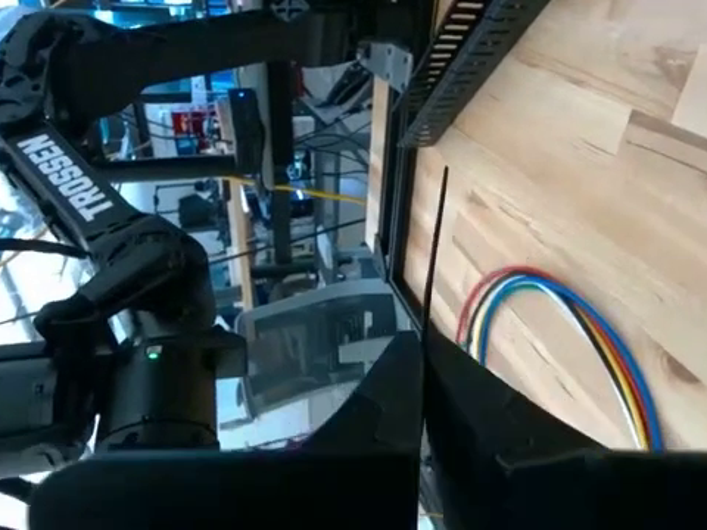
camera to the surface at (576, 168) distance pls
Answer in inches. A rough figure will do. about 14 inches
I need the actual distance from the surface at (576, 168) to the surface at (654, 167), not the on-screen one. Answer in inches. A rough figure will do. about 3 inches
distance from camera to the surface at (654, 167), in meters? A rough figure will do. about 0.30 meters
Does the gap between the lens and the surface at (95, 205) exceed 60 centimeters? no
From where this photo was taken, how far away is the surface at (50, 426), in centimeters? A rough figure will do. about 25 centimeters
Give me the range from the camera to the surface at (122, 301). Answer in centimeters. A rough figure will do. about 28 centimeters
